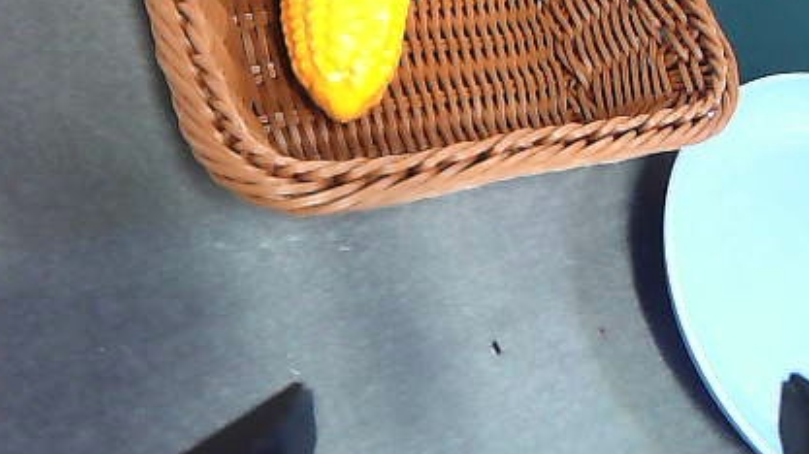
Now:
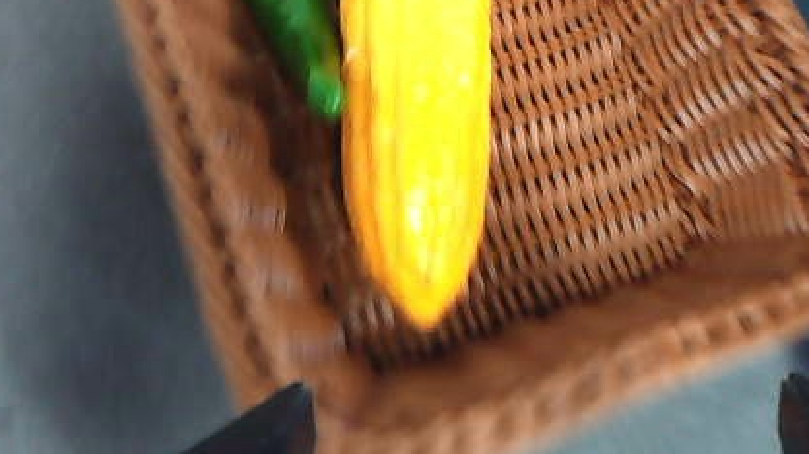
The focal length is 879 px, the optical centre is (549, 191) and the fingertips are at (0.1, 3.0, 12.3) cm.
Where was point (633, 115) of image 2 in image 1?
[532, 16]
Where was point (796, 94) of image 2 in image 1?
out of view
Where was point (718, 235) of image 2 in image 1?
[599, 111]
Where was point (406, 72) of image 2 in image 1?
out of view
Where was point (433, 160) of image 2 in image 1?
out of view
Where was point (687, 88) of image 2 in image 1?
out of view
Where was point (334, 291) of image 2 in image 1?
[261, 110]
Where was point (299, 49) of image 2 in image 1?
out of view
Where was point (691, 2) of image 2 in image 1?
out of view
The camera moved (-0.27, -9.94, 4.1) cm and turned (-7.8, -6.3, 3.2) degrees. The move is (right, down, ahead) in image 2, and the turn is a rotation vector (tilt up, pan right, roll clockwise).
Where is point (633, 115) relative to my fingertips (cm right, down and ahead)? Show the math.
Match in image 1: (532, 16)
Lens distortion: small
Without the rotation = (532, 16) rotated by (7.8, 6.3, -3.2) degrees = (617, -115)
Disparity in y = -115 - 115 = -230 px
Pixels from centre = -115 - 191 = -306 px
Depth = (focal length × move down - pixels from centre × move ahead) / disparity = (879 × (-9.94) - (-306) × 4.1) / (-230) = (-8737.26 - (-1254.6)) / (-230) = -7482.66 / (-230) = 32.5 cm
Right of the camera = (x - centre x) × depth / focal length = (633 - 549) × 32.5 / 879 = 3.1 cm
Down from the camera = (y - centre y) × depth / focal length = (115 - 191) × 32.5 / 879 = -2.8 cm
From the fingertips = (right, down, depth) - fingertips = (3.1, -2.8, 32.5) - (0.1, 3.0, 12.3) = (3.0, -5.8, 20.2) cm
Between the fingers? no
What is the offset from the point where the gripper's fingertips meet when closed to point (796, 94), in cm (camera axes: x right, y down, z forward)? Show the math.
Match in image 1: out of view, so can't triangulate
Depth by eye ≈ 28.6 cm
Right of the camera = (x - centre x) × depth / focal length = (796 - 549) × 28.6 / 879 = 8.0 cm
Down from the camera = (y - centre y) × depth / focal length = (94 - 191) × 28.6 / 879 = -3.2 cm
From the fingertips = (right, down, depth) - fingertips = (8.0, -3.2, 28.6) - (0.1, 3.0, 12.3) = (7.9, -6.2, 16.3) cm
Between the fingers? no
